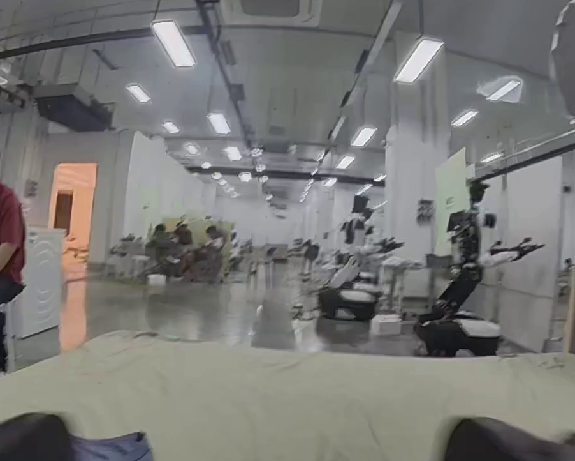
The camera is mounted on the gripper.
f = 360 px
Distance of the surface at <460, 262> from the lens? 9.8 feet
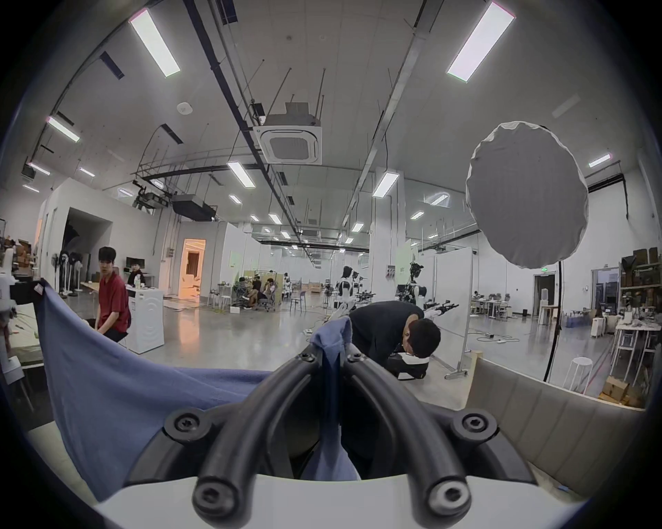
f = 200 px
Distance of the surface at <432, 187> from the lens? 22.7 feet
